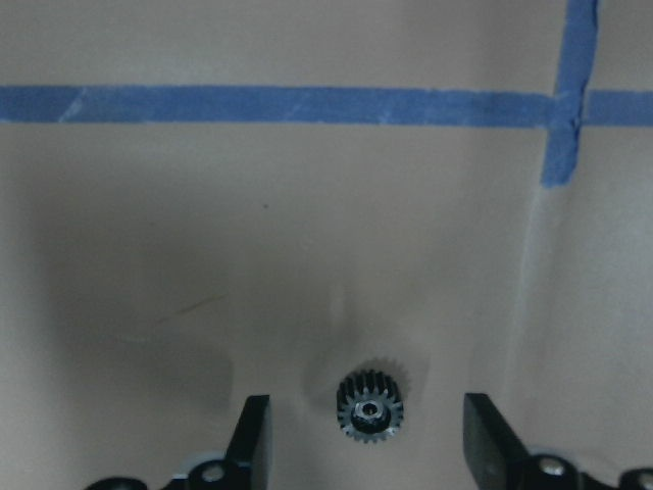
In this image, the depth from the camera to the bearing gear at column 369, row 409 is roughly 0.16 m.
